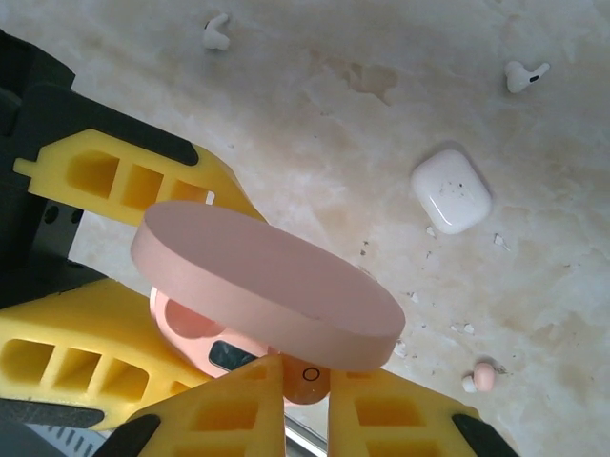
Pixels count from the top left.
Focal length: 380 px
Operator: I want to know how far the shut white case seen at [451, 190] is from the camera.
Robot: approximately 0.272 m
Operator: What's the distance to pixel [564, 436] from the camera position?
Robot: approximately 0.284 m
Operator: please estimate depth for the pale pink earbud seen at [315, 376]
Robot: approximately 0.089 m
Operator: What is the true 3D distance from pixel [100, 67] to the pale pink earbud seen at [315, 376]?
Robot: approximately 0.364 m
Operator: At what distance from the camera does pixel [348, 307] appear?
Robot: approximately 0.072 m
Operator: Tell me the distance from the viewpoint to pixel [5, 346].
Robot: approximately 0.088 m
